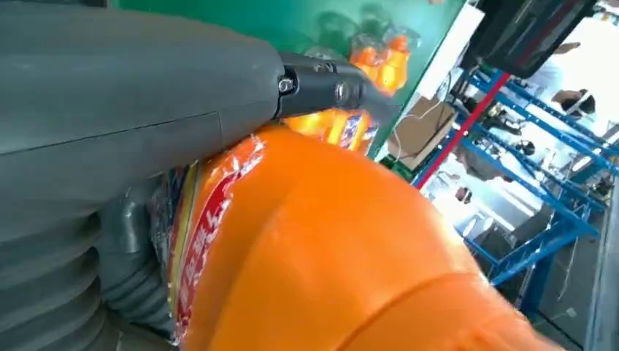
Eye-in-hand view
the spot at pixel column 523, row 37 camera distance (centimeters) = 128
